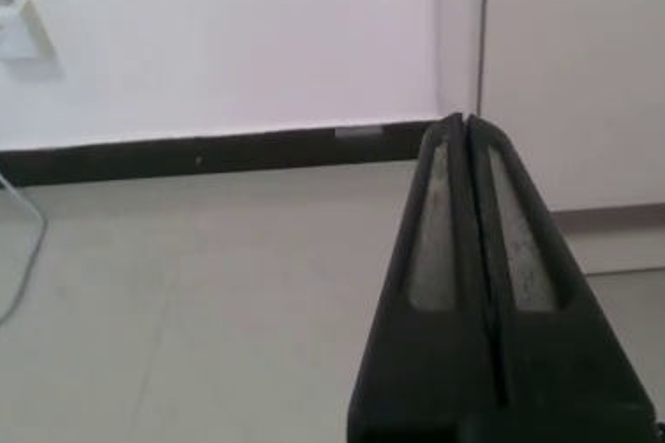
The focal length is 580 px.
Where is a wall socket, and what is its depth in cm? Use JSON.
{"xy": [7, 29], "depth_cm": 62.5}
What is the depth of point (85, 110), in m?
0.718
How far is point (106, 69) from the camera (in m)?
0.687
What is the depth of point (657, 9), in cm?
44.3
